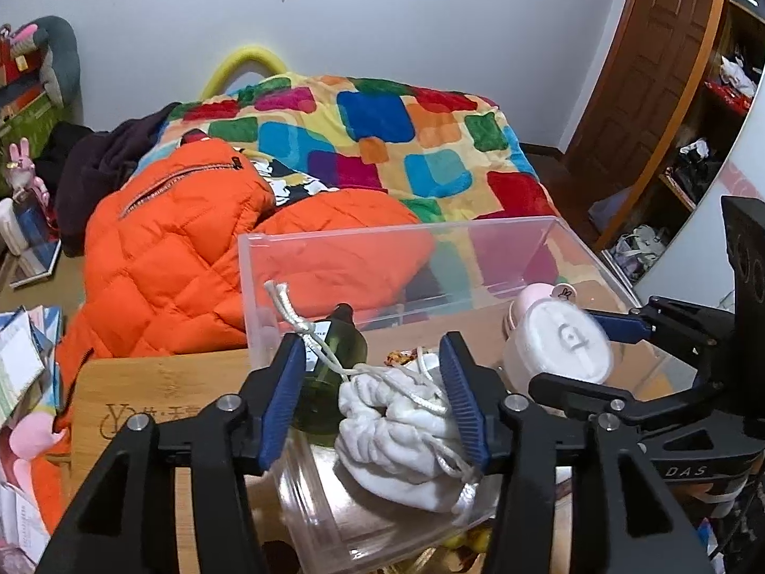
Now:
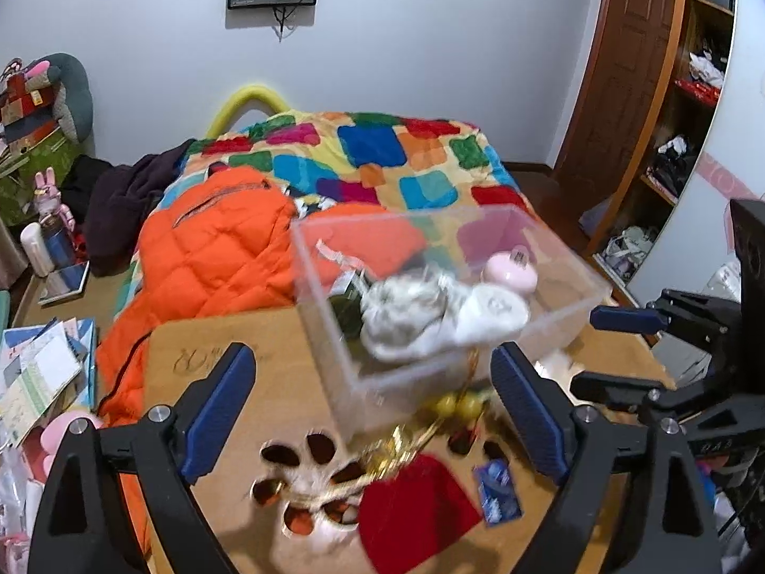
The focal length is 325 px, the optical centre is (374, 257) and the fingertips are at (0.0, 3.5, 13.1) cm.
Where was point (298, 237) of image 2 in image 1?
[247, 260]
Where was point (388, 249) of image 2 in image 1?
[384, 267]
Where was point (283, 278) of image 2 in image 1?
[237, 307]
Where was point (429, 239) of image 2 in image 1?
[439, 252]
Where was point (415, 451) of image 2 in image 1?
out of view
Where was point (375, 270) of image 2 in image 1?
[367, 297]
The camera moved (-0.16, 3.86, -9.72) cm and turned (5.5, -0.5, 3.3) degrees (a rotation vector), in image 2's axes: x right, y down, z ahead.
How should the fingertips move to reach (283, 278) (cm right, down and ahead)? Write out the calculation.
In image 1: (237, 307)
Lens distortion: small
Without the rotation = (237, 307) rotated by (-5.5, 0.5, -3.3) degrees = (242, 347)
Parallax in y = 347 - 278 = 69 px
Pixels from centre = 347 - 257 = 90 px
Depth = (focal length · move down - pixels from centre · move ahead) / parallax = (325 · 3.86 - 90 · (-9.72)) / 69 = (1254.5 - (-874.8)) / 69 = 2129.3 / 69 = 30.9 cm
Right of the camera ≈ -8.9 cm
Down from the camera ≈ 2.0 cm
Offset = (right, down, depth) - fingertips = (-8.9, 2.0, 30.9) - (0.0, 3.5, 13.1) = (-8.9, -1.5, 17.8) cm
Is that point where the fingertips would close? no
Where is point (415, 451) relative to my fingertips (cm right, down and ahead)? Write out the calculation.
In image 1: out of view, so can't triangulate
Estimated depth ≈ 17.1 cm
Right of the camera ≈ 2.5 cm
Down from the camera ≈ 11.8 cm
Offset = (right, down, depth) - fingertips = (2.5, 11.8, 17.1) - (0.0, 3.5, 13.1) = (2.5, 8.3, 4.0) cm
Is that point where the fingertips would close? no
